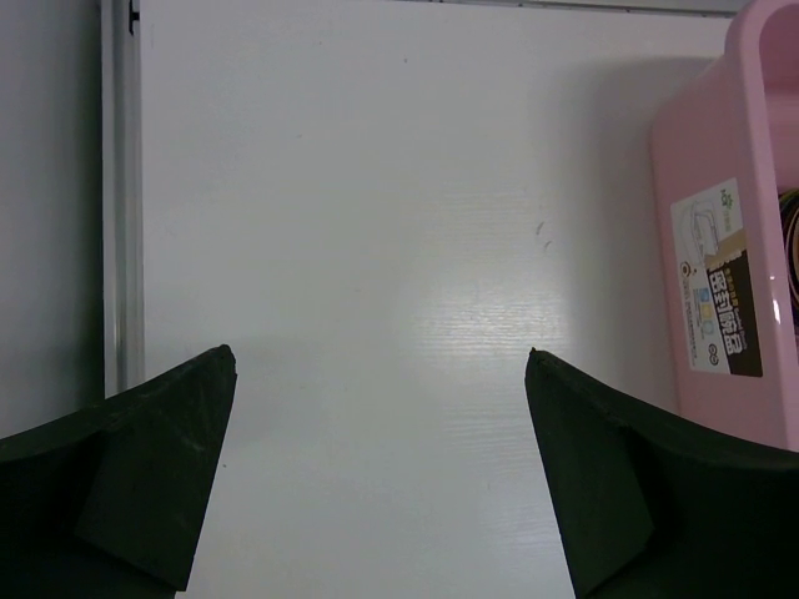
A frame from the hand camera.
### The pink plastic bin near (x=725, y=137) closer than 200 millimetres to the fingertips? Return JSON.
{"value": false}

